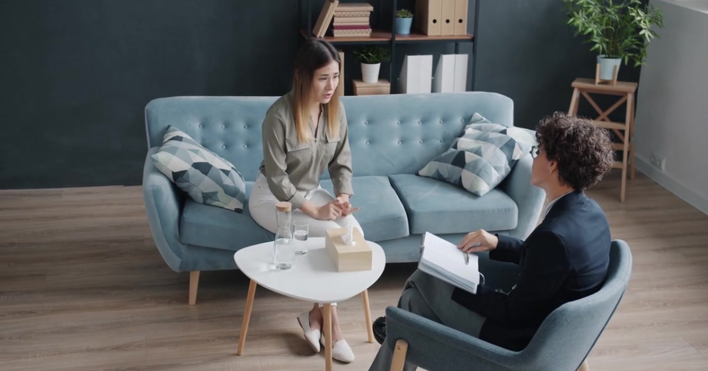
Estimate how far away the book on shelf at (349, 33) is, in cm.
450.8
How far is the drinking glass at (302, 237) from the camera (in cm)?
275.8
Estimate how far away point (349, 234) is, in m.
2.707
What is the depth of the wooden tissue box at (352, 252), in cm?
266.4
